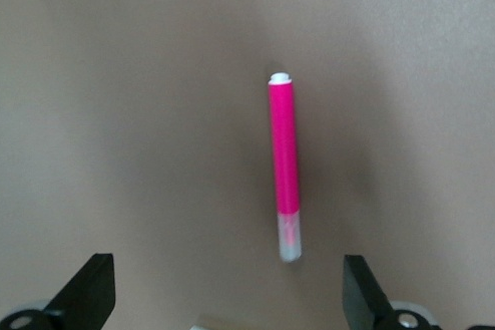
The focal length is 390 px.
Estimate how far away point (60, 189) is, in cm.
33.2
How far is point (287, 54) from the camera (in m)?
0.254
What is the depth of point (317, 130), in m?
0.258
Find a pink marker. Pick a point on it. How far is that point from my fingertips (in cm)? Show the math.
Where the fingertips would meet: at (230, 263), depth ≈ 16.4 cm
Pink marker: at (282, 91), depth ≈ 24.9 cm
Forward = object depth − fingertip depth = 24.9 − 16.4 = 8.5 cm
Right of the fingertips ≈ 2.8 cm
Down from the fingertips ≈ -7.8 cm
Distance = √(forward² + right² + down²) = √(8.5² + 2.8² + (-7.8)²) = 11.9 cm
